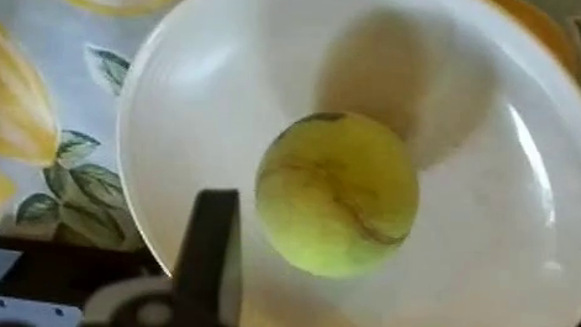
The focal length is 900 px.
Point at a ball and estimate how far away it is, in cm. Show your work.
Pixel: (337, 172)
Opposite edges: (337, 112), (337, 277)
Apparent span = 277 − 112 = 165 px
Real span ≈ 6.3 cm
Distance = focal length × real span / apparent span = 900 × 6.3 / 165 = 34.4 cm
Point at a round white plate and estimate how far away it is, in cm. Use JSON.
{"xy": [326, 32], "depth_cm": 37.1}
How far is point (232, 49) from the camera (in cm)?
38.3
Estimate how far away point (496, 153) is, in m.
0.38
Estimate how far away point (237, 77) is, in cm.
39.3
